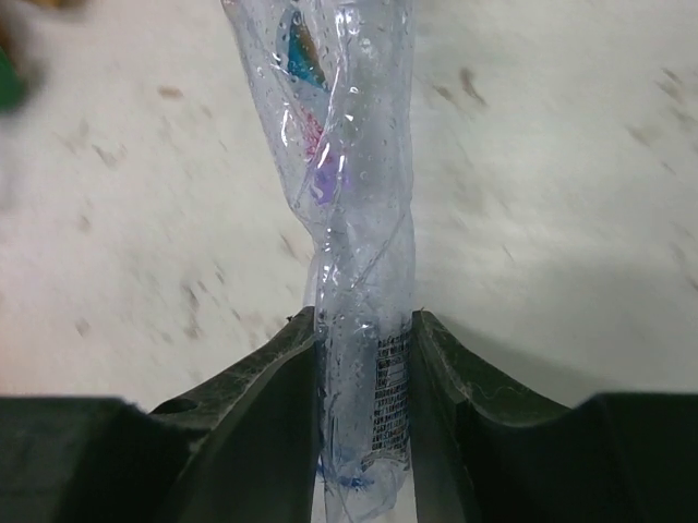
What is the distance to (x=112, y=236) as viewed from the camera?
0.212 m

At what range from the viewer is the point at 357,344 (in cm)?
13.4

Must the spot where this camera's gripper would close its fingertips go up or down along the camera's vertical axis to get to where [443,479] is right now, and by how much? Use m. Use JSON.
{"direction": "down", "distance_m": 0.018}

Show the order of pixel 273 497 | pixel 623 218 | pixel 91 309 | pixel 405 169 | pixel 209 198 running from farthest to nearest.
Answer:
pixel 91 309 > pixel 209 198 > pixel 405 169 > pixel 623 218 > pixel 273 497

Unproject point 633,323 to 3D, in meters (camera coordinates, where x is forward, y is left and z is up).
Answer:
(0.130, -0.081, -0.018)

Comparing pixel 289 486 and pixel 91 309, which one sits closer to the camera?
pixel 289 486

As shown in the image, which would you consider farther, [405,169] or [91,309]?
[91,309]

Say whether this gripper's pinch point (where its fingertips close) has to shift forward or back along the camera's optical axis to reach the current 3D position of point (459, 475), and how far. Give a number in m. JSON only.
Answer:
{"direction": "back", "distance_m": 0.084}

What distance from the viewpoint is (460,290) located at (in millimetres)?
150

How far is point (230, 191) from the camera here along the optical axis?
188 mm

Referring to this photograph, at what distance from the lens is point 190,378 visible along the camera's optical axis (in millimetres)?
191

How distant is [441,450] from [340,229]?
7.3cm

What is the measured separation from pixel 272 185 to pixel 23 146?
5.75 inches

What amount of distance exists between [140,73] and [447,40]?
136mm

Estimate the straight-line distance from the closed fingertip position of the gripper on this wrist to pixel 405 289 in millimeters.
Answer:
15

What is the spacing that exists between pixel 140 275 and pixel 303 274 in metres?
0.078

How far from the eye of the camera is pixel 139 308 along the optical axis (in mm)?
203

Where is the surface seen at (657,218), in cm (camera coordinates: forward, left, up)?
(12.9, -8.8, 1.2)

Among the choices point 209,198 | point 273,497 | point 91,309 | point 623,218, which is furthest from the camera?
point 91,309

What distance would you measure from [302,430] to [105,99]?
0.189 meters

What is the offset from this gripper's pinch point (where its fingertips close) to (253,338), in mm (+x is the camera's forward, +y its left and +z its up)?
(31, 41, -11)

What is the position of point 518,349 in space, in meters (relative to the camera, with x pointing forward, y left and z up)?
(0.142, -0.052, -0.027)

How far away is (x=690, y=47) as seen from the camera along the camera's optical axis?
128 millimetres

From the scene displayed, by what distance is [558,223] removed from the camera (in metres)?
0.140

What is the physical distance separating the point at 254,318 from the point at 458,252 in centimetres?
8.0

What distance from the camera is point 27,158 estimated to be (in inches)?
9.35

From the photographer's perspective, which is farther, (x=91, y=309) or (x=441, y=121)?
(x=91, y=309)
